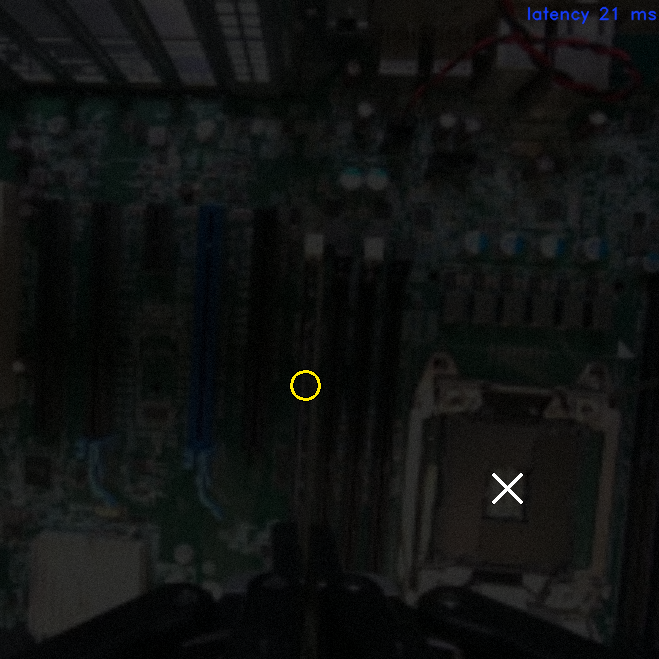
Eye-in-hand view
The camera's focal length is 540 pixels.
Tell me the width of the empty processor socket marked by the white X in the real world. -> Around 50 millimeters across.
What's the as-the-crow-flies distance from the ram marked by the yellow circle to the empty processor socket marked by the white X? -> Roughly 85 millimeters.
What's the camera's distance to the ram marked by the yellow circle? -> The depth is 207 millimeters.
